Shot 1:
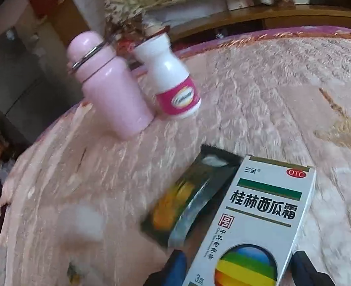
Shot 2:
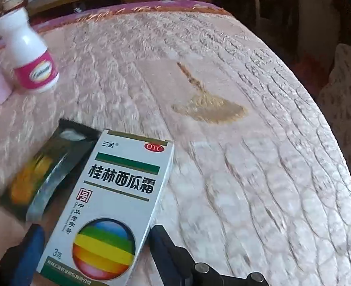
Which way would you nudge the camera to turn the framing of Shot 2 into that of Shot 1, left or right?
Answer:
left
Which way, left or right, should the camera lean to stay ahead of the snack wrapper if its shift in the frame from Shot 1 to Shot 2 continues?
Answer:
left
